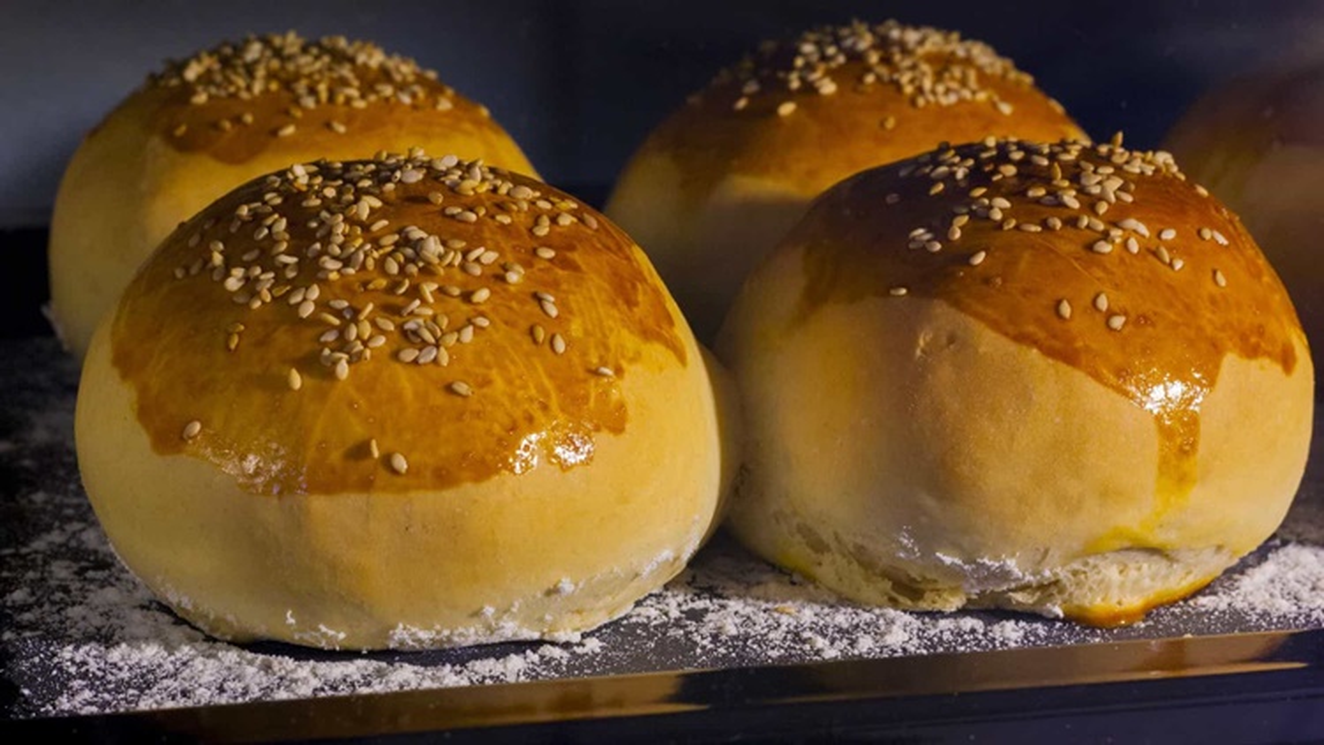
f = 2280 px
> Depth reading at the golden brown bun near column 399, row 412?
around 0.320 m
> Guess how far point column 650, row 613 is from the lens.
around 0.347 m
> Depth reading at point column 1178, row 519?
around 0.339 m
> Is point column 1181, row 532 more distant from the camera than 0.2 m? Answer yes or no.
yes
